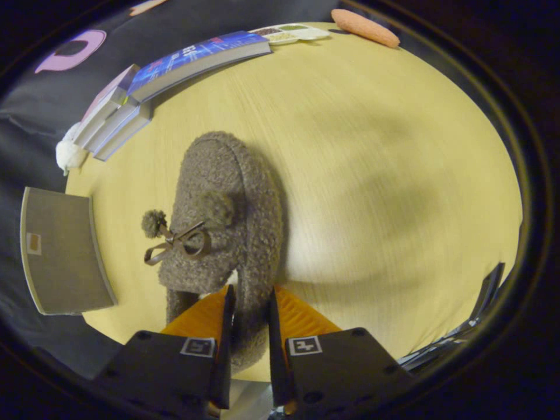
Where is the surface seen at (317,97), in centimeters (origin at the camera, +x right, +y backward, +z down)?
(4.7, -18.0, -14.7)

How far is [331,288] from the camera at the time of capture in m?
0.14

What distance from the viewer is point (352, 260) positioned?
14.6cm

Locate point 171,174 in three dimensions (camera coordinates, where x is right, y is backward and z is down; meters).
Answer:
(-0.133, -0.206, -0.053)

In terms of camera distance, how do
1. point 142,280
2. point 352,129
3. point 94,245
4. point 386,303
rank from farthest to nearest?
point 94,245
point 142,280
point 352,129
point 386,303

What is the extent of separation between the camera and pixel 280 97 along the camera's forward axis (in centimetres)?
19.1

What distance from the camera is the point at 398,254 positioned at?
137 mm

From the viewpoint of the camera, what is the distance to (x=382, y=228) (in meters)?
0.14

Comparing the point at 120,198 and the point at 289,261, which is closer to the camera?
the point at 289,261

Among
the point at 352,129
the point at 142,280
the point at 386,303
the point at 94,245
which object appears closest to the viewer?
the point at 386,303

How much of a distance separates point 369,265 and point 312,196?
0.08m

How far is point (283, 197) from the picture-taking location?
0.17 metres

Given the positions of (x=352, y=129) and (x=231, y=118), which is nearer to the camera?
(x=352, y=129)

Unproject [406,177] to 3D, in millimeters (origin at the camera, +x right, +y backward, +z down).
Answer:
(117, -145, -35)

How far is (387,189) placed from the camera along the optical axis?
14.9cm

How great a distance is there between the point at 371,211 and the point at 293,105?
151 millimetres

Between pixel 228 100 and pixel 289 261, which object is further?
pixel 228 100

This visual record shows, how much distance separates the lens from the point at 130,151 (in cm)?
23.8

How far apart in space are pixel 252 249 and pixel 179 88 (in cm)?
35.0

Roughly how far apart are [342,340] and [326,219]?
0.11m

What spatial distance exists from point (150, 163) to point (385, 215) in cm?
29.3

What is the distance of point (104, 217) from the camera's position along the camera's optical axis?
0.23 meters

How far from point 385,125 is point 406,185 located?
0.07m
